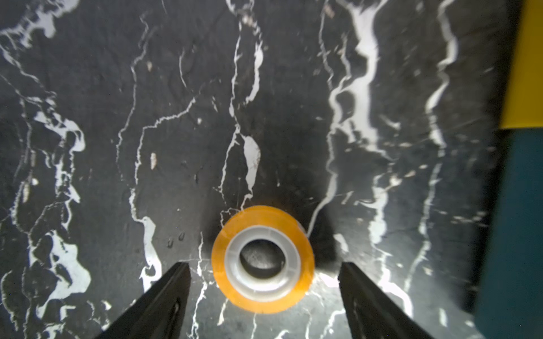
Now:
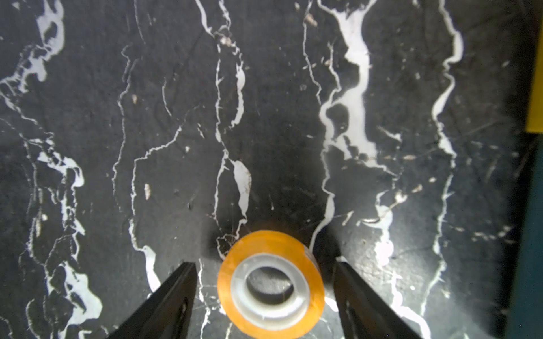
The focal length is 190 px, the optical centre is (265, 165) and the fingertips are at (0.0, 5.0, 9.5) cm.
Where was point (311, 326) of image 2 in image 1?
[299, 298]
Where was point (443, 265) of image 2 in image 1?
[428, 244]
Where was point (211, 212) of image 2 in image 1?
[217, 185]
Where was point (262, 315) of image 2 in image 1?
[253, 289]
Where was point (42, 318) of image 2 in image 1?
[19, 292]
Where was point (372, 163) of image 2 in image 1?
[372, 148]
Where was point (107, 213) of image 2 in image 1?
[107, 181]
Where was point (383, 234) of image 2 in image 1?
[378, 214]
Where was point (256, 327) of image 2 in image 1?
[247, 299]
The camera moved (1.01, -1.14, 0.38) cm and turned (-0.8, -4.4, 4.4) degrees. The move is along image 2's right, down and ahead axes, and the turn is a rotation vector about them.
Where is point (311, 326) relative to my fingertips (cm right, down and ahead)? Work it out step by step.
Same point in image 1: (299, 298)
Lens distortion: small
Corrected for the turn = (299, 298) rotated by (0.8, 4.4, -4.4) degrees = (324, 293)
Shift in y = 293 - 326 = -33 px
Pixels from centre = 293 - 165 = 128 px
Depth = (focal length · move down - pixels from centre · move ahead) / shift = (190 · (-1.14) - 128 · 0.38) / (-33) = (-216.6 - 48.64) / (-33) = -265.24 / (-33) = 8.0 cm
Right of the camera ≈ 1.9 cm
Down from the camera ≈ 6.4 cm
From the fingertips = (right, down, depth) - fingertips = (1.9, 6.4, 8.0) - (0.0, 5.0, 9.5) = (1.9, 1.4, -1.5) cm
If I closed now, would that point be between the fingertips? yes
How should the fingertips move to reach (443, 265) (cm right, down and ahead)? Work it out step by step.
Same point in image 1: (428, 244)
Lens distortion: small
Corrected for the turn = (428, 244) rotated by (0.8, 4.4, -4.4) degrees = (460, 233)
Shift in y = 233 - 265 = -32 px
Pixels from centre = 233 - 165 = 68 px
Depth = (focal length · move down - pixels from centre · move ahead) / shift = (190 · (-1.14) - 68 · 0.38) / (-32) = (-216.6 - 25.84) / (-32) = -242.44 / (-32) = 7.6 cm
Right of the camera ≈ 7.1 cm
Down from the camera ≈ 3.7 cm
From the fingertips = (right, down, depth) - fingertips = (7.1, 3.7, 7.6) - (0.0, 5.0, 9.5) = (7.1, -1.3, -1.9) cm
If I closed now, would that point be between the fingertips? no
